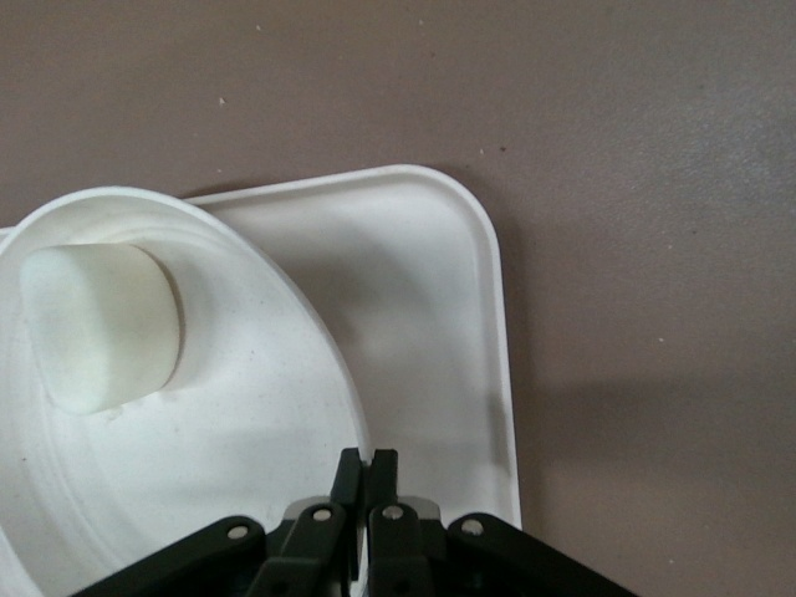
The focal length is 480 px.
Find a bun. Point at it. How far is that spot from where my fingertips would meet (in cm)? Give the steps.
Where the fingertips would meet: at (369, 475), depth ~ 16.4 cm
Bun: at (100, 325), depth ~ 18.7 cm
Forward = object depth - fingertip depth = 18.7 - 16.4 = 2.3 cm
Right of the fingertips ~ -10.7 cm
Down from the fingertips ~ -5.0 cm
Total distance = sqrt(forward**2 + right**2 + down**2) = sqrt(2.3**2 + (-10.7)**2 + (-5.0)**2) = 12.0 cm
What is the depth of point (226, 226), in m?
0.193
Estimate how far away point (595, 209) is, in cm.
16.6
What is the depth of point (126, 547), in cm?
23.6
